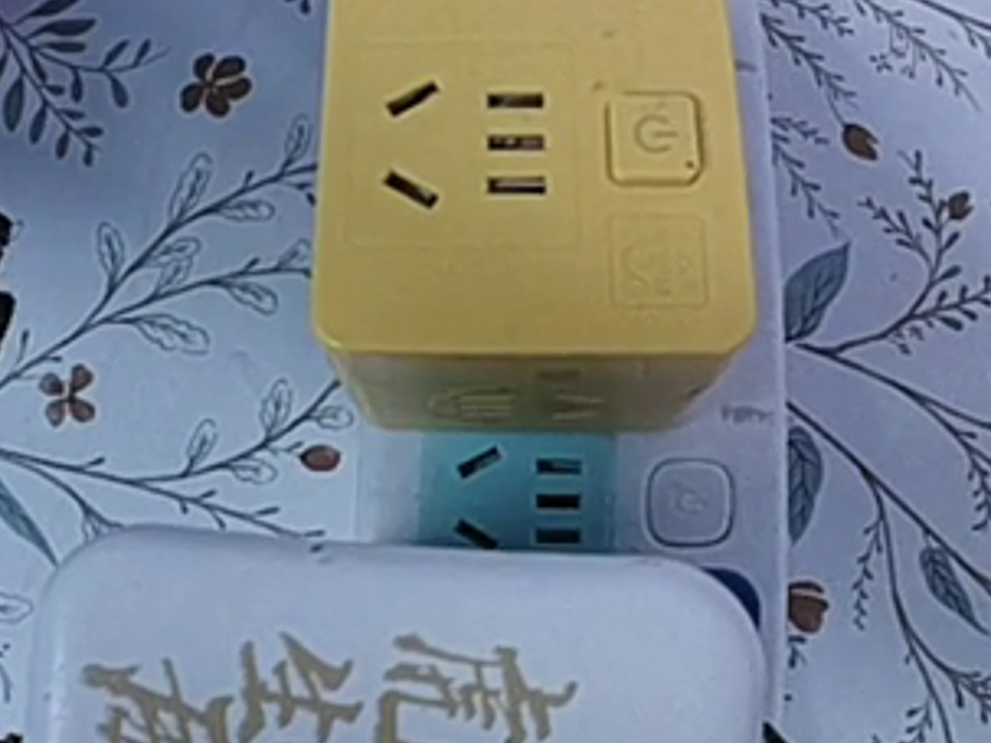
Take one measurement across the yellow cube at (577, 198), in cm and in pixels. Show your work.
Physical size ≈ 5.7 cm
Endpoints: (322, 198), (747, 198)
Apparent size = 747 - 322 = 425 px
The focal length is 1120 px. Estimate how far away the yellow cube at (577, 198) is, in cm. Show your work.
Depth = focal length × physical size / apparent size = 1120 × 5.7 / 425 = 15.0 cm
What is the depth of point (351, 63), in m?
0.155
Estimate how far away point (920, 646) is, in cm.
19.9
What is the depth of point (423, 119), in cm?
15.1
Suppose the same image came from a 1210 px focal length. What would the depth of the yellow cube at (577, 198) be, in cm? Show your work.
Depth = focal length × physical size / apparent size = 1210 × 5.7 / 425 = 16.2 cm
